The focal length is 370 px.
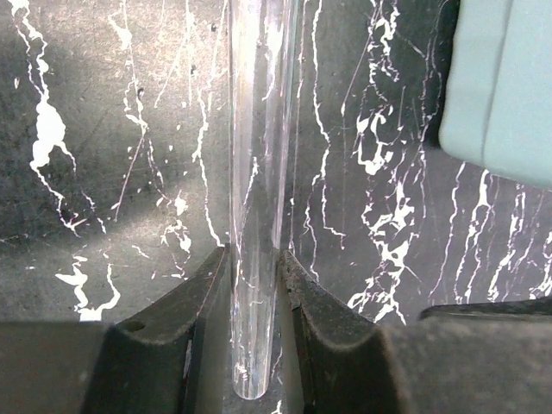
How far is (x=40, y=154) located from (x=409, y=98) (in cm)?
21.8

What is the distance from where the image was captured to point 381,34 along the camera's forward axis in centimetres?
22.5

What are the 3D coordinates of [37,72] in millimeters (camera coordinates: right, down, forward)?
(-96, -54, 146)

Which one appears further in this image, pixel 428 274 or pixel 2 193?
pixel 428 274

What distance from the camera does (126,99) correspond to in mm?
165

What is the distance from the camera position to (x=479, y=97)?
0.235 m

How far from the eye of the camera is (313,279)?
0.843ft

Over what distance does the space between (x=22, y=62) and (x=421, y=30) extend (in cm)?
22.1

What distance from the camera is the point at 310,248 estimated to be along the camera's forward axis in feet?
0.813

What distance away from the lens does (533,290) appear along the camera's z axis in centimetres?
43.7

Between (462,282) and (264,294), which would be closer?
(264,294)

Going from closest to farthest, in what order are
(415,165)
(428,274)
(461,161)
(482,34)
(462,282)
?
(482,34)
(415,165)
(461,161)
(428,274)
(462,282)

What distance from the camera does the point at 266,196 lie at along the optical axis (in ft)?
0.415

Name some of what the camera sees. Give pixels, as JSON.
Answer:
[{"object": "clear glass tube", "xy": [258, 130]}]

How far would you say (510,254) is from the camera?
0.384 metres

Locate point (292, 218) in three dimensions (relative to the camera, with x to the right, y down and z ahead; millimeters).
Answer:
(10, 7, 233)

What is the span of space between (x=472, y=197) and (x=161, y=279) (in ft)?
0.861

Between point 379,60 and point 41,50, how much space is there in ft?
0.590
